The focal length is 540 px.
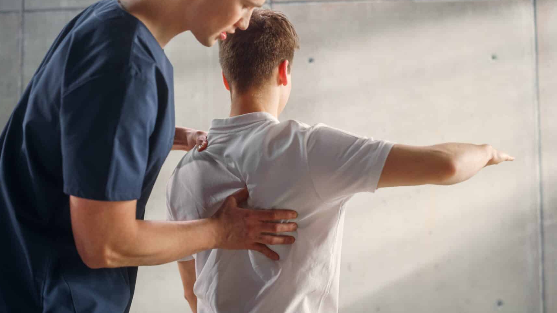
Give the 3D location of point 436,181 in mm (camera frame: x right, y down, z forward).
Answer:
(326, 51, 1112)

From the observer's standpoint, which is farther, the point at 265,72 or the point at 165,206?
the point at 165,206

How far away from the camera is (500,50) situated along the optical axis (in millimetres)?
3000

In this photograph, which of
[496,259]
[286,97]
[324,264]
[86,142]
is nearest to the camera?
[86,142]

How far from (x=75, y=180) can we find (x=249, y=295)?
0.52m

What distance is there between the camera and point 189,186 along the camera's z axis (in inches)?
53.8

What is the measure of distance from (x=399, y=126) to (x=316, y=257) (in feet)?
6.29

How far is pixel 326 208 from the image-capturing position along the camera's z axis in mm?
1232

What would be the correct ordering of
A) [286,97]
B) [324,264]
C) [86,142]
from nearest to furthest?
1. [86,142]
2. [324,264]
3. [286,97]

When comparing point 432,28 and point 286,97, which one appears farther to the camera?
point 432,28

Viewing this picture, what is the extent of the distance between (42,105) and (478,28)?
2621 millimetres

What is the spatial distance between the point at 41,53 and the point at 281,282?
258 centimetres

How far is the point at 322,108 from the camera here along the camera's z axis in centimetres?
305

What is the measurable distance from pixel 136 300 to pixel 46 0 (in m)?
1.81

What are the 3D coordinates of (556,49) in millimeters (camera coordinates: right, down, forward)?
(1534, -591, 2987)

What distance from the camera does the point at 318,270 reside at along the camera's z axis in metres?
1.23

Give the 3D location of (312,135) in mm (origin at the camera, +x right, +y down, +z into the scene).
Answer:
(73, -46, 1177)

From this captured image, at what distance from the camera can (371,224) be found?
9.77 ft

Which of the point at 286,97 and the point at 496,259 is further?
the point at 496,259

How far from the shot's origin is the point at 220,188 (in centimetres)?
130

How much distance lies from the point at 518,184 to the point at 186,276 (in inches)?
80.1

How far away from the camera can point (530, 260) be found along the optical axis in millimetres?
2910

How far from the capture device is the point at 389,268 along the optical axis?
296 cm
